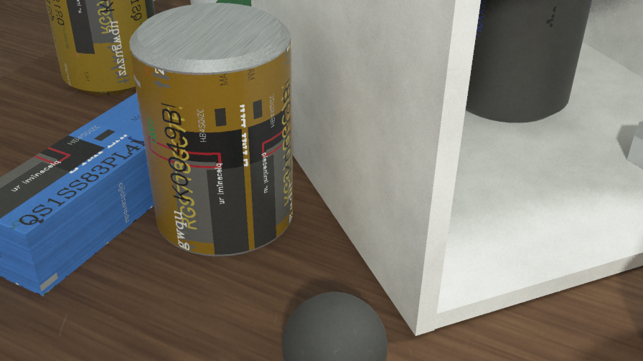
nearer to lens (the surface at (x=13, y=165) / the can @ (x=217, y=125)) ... can @ (x=217, y=125)
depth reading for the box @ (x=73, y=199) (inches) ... 13.5
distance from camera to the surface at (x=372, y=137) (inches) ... 12.7
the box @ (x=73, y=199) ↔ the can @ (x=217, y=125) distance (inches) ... 3.2
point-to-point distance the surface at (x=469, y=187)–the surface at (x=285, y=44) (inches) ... 5.5
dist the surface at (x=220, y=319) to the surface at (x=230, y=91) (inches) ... 4.1
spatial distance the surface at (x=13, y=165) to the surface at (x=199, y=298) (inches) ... 6.7
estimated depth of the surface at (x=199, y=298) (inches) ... 13.6
